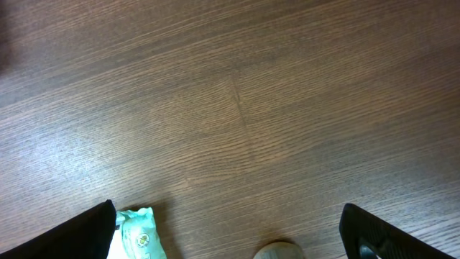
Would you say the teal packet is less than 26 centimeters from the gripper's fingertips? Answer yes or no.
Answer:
Yes.
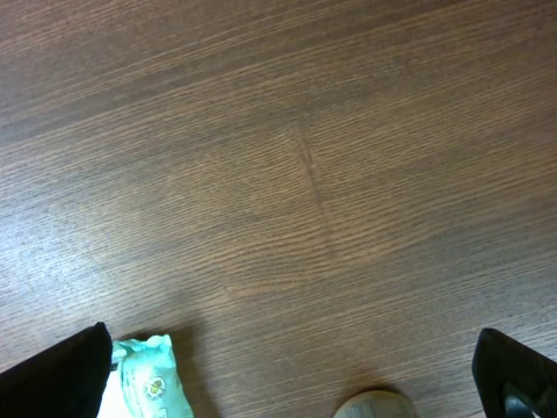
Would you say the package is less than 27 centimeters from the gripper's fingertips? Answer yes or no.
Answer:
Yes.
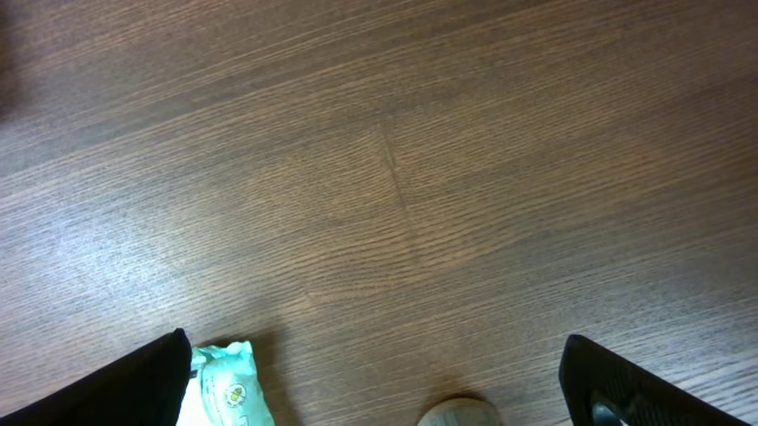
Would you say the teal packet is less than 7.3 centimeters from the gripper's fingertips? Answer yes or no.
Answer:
No.
